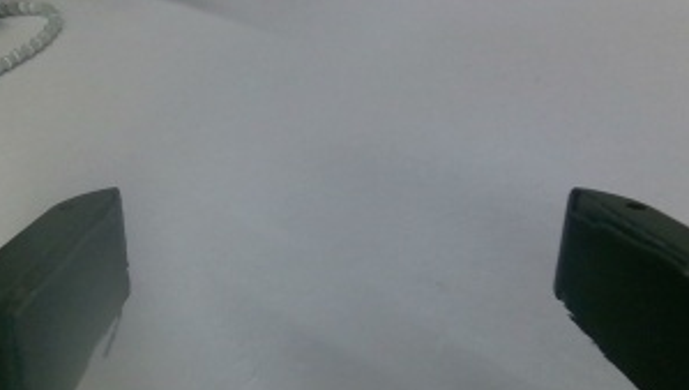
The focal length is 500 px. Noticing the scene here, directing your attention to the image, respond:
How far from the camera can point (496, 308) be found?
142mm

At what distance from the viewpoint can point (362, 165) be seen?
0.176 metres

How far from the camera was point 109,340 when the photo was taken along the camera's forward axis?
136mm

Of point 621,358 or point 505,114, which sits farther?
point 505,114

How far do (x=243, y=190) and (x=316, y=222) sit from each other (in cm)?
2.9

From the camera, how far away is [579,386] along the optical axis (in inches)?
5.08

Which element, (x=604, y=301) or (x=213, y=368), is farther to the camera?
(x=213, y=368)

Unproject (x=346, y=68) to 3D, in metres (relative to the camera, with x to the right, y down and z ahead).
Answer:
(0.001, -0.054, 0.211)

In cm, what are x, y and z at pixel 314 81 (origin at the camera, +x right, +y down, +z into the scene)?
(-1.3, -4.7, 20.6)

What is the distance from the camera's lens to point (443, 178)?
17.2 cm

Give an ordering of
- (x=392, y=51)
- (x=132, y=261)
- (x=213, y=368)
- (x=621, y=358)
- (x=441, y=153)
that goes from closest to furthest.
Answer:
1. (x=621, y=358)
2. (x=213, y=368)
3. (x=132, y=261)
4. (x=441, y=153)
5. (x=392, y=51)

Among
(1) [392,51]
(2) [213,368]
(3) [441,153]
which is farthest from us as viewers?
(1) [392,51]

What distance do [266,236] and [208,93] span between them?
0.257ft

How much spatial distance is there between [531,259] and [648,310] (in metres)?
0.073

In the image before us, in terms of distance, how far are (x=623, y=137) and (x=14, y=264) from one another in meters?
0.186

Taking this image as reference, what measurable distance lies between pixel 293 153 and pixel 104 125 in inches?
3.15

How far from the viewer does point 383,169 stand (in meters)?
0.175

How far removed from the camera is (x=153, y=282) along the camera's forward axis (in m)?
0.148

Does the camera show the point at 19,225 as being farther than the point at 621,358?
Yes

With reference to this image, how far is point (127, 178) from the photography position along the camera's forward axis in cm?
17.4

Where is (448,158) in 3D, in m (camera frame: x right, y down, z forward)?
(0.035, -0.013, 0.177)

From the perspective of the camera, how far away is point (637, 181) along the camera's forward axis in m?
0.170

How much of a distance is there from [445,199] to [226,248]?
0.236 feet
